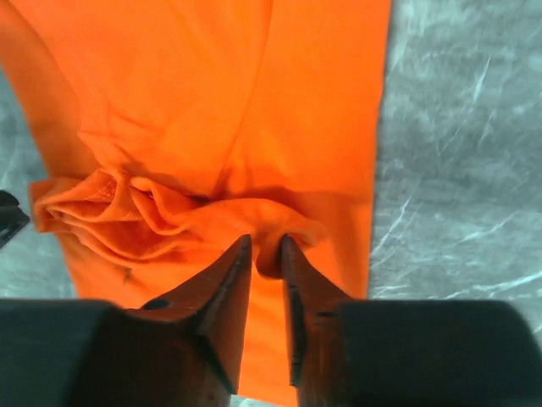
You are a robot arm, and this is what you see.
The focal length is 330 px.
**Question:** Does the end effector have to travel left to line up with the orange cloth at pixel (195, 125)?
**Answer:** Yes

**Question:** What's the camera depth reading for the orange cloth? (in cm) Roughly is fine.
**Answer:** 18

